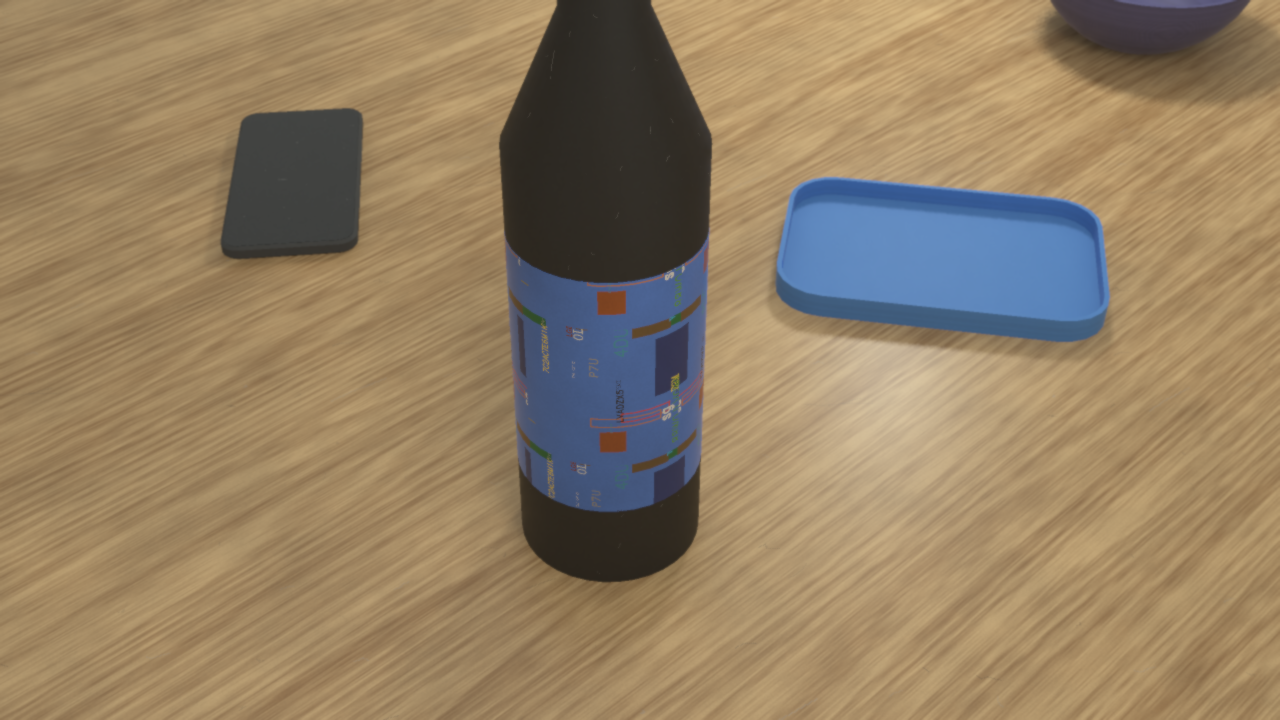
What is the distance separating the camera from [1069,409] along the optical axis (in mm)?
721

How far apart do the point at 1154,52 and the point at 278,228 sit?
0.568 m

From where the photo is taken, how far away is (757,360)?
0.750m

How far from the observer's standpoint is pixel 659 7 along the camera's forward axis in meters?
1.065

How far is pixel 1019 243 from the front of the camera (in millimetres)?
827

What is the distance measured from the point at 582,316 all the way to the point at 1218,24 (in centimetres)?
60.3

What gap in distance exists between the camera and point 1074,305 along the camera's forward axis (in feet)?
2.566

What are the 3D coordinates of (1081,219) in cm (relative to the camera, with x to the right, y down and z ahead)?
(24.1, -7.7, 84.0)

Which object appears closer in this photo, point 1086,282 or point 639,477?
point 639,477

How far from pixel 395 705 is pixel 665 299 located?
185 millimetres

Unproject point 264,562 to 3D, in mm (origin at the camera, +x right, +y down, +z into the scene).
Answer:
(-157, 84, 641)

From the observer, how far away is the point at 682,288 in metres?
0.556

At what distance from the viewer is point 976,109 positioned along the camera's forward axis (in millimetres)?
951

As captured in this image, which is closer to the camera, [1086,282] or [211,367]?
[211,367]

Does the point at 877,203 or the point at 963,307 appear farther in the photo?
the point at 877,203

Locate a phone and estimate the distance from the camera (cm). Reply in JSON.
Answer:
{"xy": [295, 184], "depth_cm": 86.3}

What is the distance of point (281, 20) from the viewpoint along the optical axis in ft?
3.435

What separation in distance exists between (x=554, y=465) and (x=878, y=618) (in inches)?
5.69
